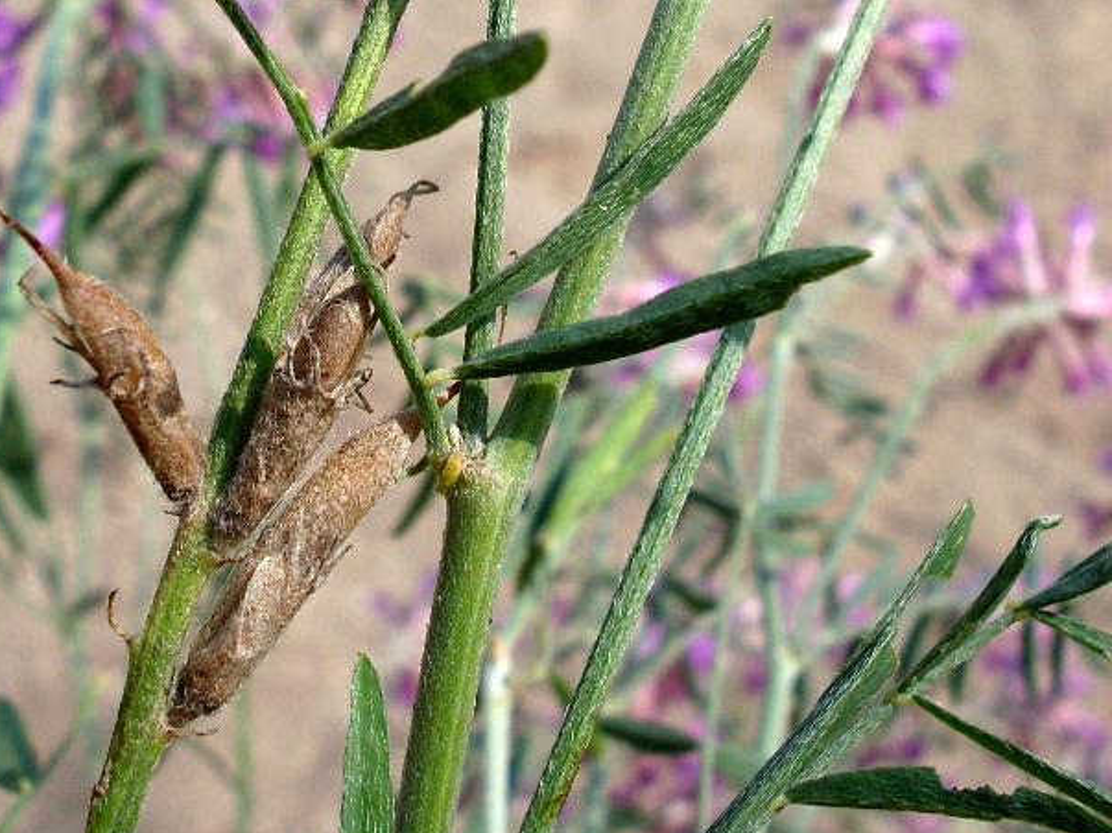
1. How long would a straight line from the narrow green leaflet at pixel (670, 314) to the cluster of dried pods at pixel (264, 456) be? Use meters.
0.018 metres
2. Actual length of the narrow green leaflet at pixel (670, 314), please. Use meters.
0.017 metres
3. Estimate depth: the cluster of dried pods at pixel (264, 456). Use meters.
0.105 metres
